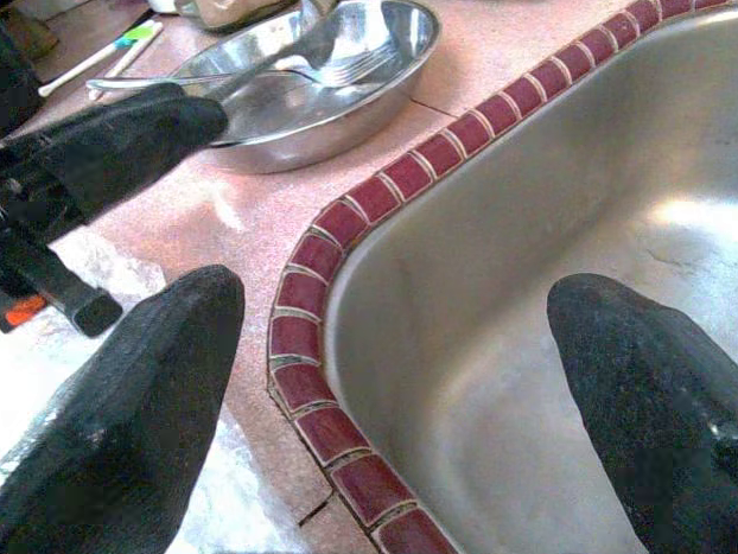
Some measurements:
Q: How far is it from pixel (581, 322) over to pixel (282, 31)?
A. 49.9 cm
B. 27.3 cm
A: B
Q: How far is it from pixel (43, 197) over to pixel (16, 273)?
A. 1.2 cm
B. 5.2 cm
C. 2.5 cm
A: C
Q: How far is it from pixel (648, 214) over to pixel (316, 369)?
A. 13.9 cm
B. 27.5 cm
A: B
Q: Could you estimate how far pixel (16, 273) is from the camera?
A. 14.1 cm
B. 21.7 cm
A: A
Q: What distance is pixel (282, 31) from the camera at?
A. 13.1 cm
B. 63.2 cm
C. 28.8 cm
A: C
Q: What distance is pixel (316, 369) from the camera at?
A. 25.0 cm
B. 16.9 cm
A: B
Q: Pixel (648, 214) or pixel (581, 322): which one is nearer the camera?
A. pixel (648, 214)
B. pixel (581, 322)
A: B
